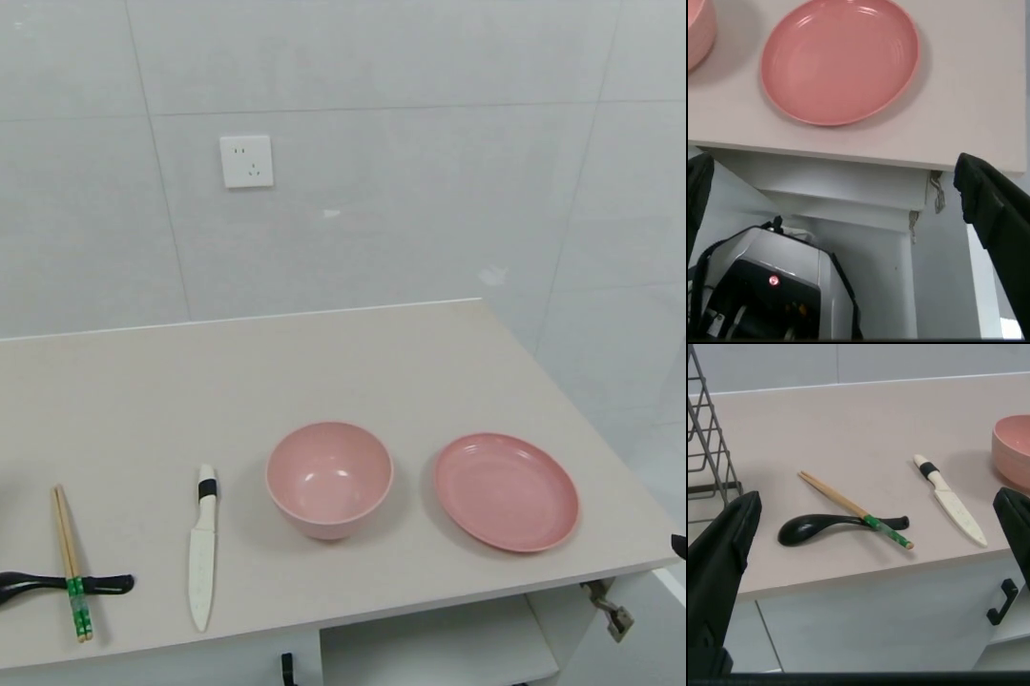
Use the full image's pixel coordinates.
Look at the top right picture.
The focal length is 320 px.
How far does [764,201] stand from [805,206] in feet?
0.509

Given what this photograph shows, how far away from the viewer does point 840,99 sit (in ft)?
1.136

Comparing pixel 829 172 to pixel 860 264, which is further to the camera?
pixel 860 264

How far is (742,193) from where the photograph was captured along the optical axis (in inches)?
30.09

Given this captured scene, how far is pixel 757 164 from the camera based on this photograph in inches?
28.19

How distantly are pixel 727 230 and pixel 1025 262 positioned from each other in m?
1.169

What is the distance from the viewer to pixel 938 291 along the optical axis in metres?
0.490

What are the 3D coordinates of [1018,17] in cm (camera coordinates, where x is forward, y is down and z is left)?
(35.4, -15.9, -16.3)

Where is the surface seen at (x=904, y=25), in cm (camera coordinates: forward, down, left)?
(34.3, -15.3, -4.6)

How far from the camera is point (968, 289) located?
1.047 feet

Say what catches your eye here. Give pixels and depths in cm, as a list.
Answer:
- open cupboard [826, 194]: 68.1 cm

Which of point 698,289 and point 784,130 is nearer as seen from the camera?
point 784,130

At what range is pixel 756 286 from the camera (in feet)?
2.751

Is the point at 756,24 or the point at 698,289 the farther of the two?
the point at 698,289

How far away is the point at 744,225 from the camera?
3.628 feet

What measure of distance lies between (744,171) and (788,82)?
1.368 ft

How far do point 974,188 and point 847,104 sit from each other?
246 millimetres

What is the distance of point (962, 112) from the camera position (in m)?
0.326
